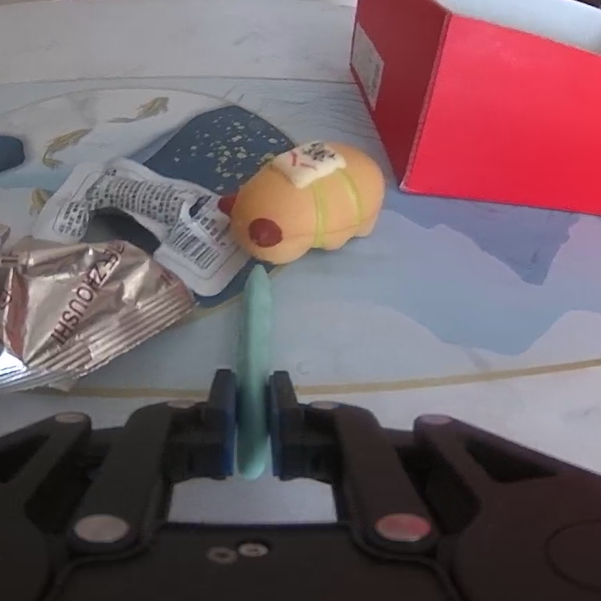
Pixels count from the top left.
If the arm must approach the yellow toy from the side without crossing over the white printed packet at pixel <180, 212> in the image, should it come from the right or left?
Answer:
right
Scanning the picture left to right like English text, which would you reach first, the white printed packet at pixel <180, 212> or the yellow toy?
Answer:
the white printed packet
